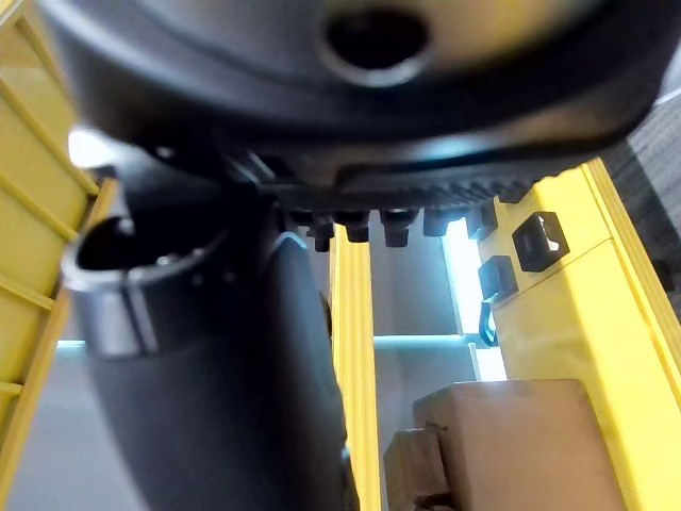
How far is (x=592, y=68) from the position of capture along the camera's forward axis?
0.127ft

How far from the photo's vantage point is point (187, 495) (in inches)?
2.36

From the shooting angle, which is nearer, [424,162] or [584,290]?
[424,162]

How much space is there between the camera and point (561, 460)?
0.565 metres

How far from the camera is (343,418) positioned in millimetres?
99

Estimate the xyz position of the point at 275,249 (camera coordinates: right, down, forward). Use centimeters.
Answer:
(-1.4, -0.2, 6.2)

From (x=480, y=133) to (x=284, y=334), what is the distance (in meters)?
0.045

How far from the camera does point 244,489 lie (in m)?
0.062

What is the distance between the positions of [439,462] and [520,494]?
0.133 meters

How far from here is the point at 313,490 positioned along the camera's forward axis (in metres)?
0.074

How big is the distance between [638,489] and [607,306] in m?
0.302

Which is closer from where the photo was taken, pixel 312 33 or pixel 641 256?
pixel 312 33

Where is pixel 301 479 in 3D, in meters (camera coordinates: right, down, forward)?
(-0.010, 0.047, 0.070)

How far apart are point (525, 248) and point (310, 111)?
2.878 feet

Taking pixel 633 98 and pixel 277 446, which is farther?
pixel 277 446

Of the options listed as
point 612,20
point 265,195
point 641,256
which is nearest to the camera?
point 612,20

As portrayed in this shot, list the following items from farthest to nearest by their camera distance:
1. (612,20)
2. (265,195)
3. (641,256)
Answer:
(641,256), (265,195), (612,20)

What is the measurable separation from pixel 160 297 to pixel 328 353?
0.044 meters

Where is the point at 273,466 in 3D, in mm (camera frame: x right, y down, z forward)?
(-15, 41, 65)

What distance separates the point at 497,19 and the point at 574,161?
0.026m

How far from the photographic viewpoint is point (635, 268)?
1.780 ft

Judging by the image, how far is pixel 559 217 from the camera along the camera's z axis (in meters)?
0.714

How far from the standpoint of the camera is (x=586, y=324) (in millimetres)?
633
